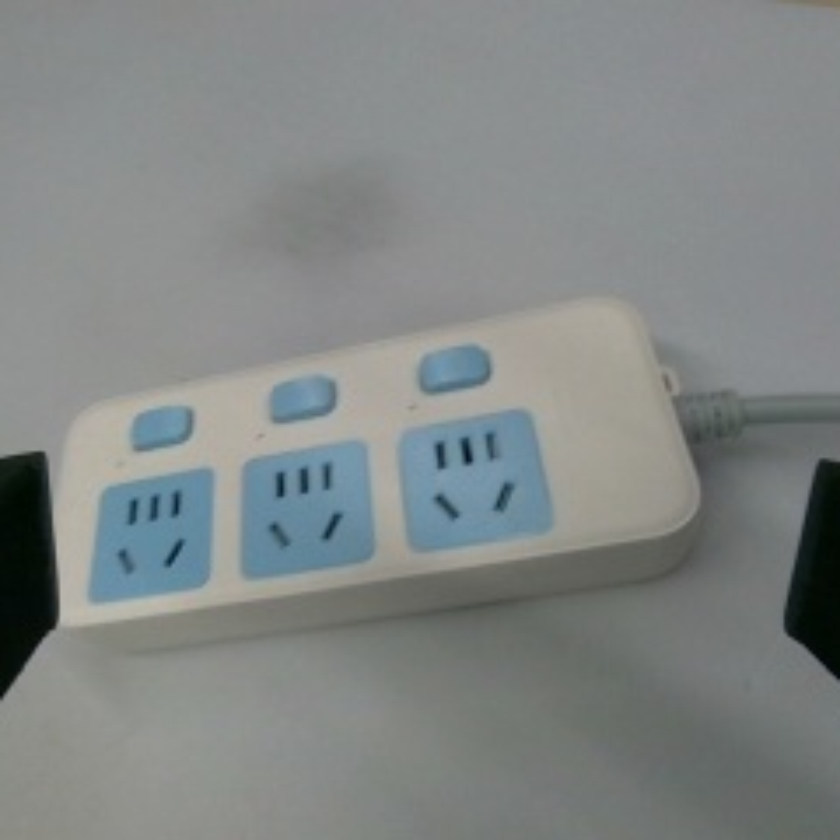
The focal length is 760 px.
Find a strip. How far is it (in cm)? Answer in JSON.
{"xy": [372, 488], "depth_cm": 19.0}
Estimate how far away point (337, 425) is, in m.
0.202
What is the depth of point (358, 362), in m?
0.212
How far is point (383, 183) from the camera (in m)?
0.287
